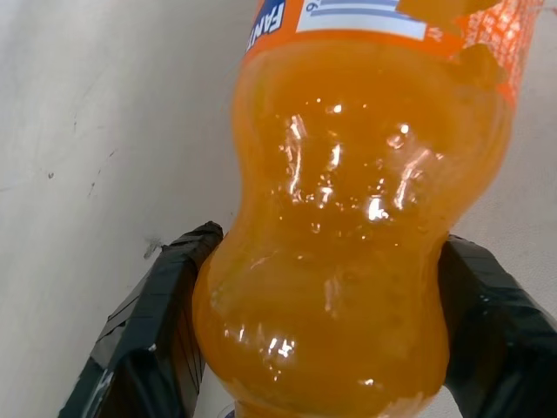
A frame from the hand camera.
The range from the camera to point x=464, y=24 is 6.2 cm.
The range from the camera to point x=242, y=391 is 6.2 cm.
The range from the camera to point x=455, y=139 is 6.1 cm.
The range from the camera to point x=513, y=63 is 6.9 cm.
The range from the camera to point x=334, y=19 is 6.3 cm.
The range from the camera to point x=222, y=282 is 6.5 cm.
